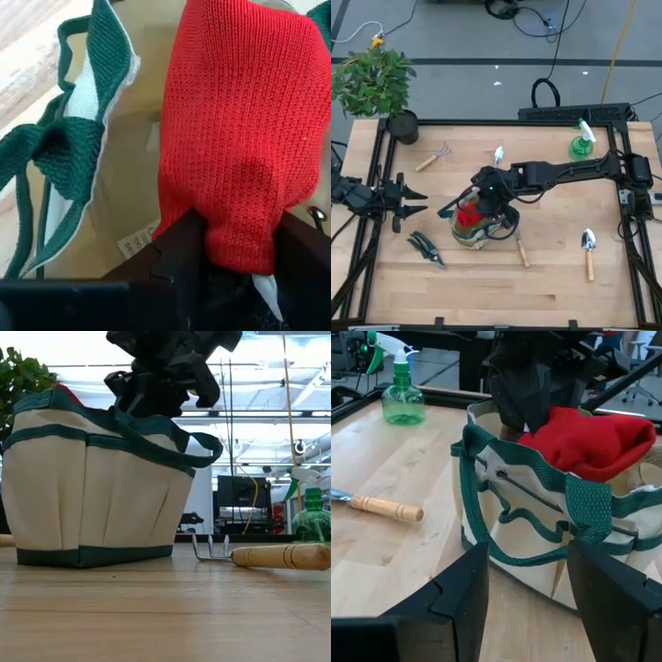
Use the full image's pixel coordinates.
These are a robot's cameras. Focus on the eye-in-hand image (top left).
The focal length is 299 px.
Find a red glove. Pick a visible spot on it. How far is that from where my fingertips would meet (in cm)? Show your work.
Where the fingertips would meet: pixel (233, 218), depth: about 10.9 cm
Red glove: pixel (245, 129), depth: about 9.5 cm
Forward = object depth - fingertip depth = 9.5 - 10.9 = -1.4 cm
Right of the fingertips: about 0.2 cm
Down from the fingertips: about -3.1 cm
Distance = sqrt(forward^2 + right^2 + down^2) = sqrt((-1.4)^2 + 0.2^2 + (-3.1)^2) = 3.4 cm
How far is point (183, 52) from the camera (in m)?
0.106
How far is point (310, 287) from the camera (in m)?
0.070
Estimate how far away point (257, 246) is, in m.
0.088
